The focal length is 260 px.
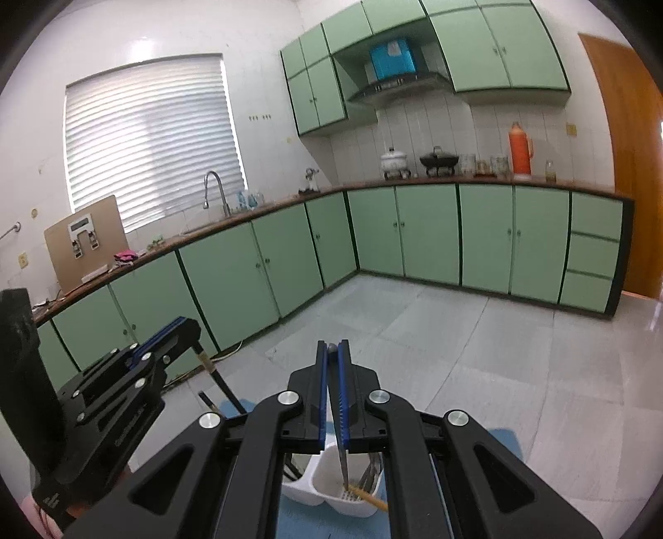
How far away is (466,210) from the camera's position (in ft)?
4.489

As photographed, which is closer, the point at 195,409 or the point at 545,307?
the point at 195,409

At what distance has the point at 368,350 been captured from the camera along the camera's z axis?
1329 millimetres

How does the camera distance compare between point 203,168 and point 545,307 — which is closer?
point 545,307

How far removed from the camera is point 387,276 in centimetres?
211.5

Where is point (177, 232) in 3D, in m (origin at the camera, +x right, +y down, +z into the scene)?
(-1.121, -0.366, 1.585)

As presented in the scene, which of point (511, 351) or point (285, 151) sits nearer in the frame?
point (511, 351)

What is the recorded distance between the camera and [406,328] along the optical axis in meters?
1.425

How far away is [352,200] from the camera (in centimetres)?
197.9

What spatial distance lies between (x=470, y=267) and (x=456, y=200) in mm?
451

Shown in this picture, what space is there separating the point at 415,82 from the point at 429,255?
1.239 metres

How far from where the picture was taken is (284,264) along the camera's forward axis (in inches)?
66.12

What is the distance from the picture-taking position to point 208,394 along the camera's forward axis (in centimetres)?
118.1

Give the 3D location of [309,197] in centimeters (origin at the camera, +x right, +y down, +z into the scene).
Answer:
(-16.1, -60.9, 175.3)

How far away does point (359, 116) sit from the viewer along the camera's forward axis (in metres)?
1.825

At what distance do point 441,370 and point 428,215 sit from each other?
1010 mm

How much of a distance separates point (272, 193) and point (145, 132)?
1247 millimetres

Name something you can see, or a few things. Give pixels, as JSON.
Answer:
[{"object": "thin grey utensil", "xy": [342, 452]}]
